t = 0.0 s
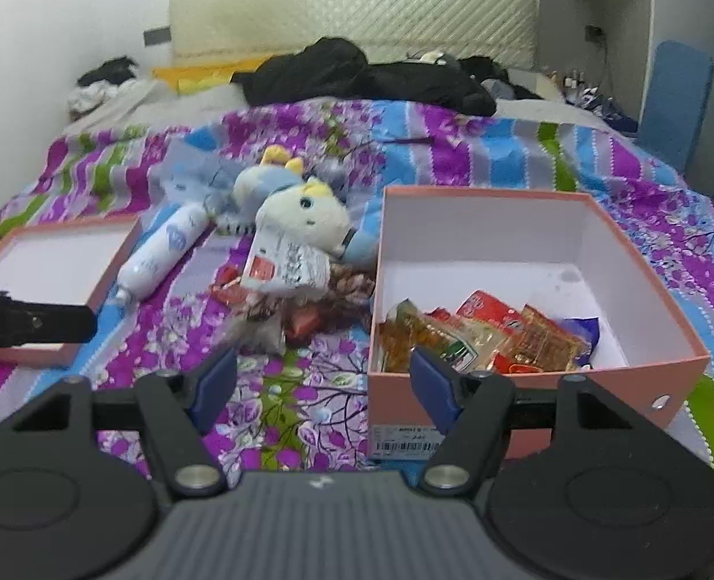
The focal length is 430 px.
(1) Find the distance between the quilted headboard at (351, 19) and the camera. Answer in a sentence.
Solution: The camera is 1712mm from the quilted headboard at (351, 19).
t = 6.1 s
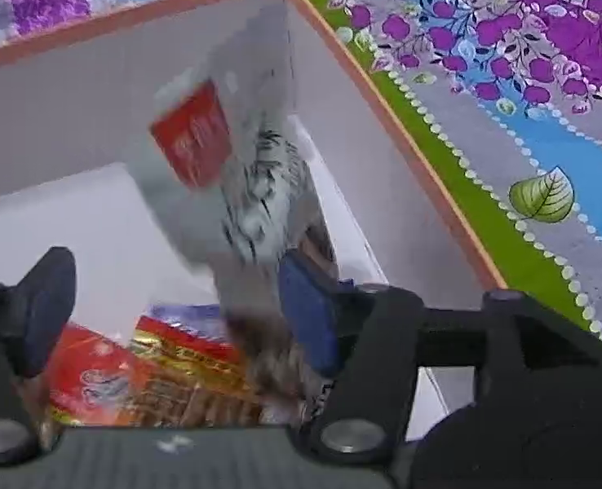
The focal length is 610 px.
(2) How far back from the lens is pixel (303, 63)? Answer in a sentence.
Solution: The camera is 368mm from pixel (303, 63).
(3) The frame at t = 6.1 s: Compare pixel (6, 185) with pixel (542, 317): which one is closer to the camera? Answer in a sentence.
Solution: Pixel (542, 317) sits closer.
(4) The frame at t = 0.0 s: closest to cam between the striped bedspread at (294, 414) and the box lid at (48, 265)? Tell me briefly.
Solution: the striped bedspread
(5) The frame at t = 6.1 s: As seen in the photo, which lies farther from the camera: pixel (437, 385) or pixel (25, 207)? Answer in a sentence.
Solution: It's pixel (25, 207).
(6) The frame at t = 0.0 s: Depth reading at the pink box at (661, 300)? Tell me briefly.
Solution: Approximately 364mm.
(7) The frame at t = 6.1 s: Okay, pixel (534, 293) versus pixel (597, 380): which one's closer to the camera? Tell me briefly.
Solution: Closer: pixel (597, 380)
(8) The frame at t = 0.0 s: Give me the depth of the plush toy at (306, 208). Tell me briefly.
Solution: About 546mm from the camera.
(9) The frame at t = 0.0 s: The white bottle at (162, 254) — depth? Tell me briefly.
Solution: Roughly 572mm.
